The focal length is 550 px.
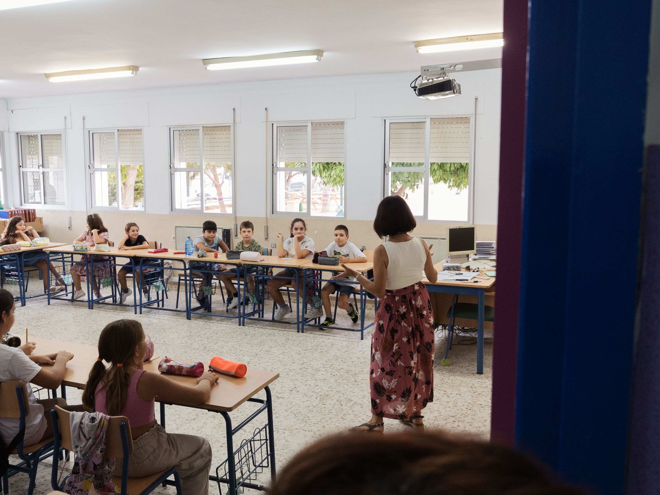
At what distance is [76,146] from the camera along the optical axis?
378 inches

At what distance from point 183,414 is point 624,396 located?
3863mm

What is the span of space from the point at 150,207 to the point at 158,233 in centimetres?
44

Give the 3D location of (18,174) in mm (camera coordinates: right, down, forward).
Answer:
(-5861, -1377, 10280)

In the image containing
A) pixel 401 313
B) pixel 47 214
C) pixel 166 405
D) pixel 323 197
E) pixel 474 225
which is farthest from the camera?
pixel 47 214

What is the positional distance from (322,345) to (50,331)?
3149 mm

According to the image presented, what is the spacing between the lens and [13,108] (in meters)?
10.1

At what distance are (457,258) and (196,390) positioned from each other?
14.2ft

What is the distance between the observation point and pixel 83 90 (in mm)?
9133

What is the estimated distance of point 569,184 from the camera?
23.1 inches

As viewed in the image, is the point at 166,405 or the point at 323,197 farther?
the point at 323,197

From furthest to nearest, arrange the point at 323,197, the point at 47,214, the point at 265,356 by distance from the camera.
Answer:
the point at 47,214 > the point at 323,197 > the point at 265,356

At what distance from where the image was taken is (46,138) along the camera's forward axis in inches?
396

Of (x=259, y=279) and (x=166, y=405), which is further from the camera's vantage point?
(x=259, y=279)

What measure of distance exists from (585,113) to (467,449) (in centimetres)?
39

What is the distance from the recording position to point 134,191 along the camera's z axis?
30.8 feet

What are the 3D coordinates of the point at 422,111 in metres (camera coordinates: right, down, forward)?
(1.23, -1.82, 7.39)

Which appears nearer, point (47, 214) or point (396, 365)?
point (396, 365)

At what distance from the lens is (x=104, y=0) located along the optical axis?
14.0 ft

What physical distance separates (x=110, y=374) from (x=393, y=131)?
5930 mm

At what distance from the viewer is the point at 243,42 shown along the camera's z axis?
572 cm

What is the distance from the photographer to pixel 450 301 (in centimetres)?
567

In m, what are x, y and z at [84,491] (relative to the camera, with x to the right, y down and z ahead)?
(-1.02, 1.01, 2.28)
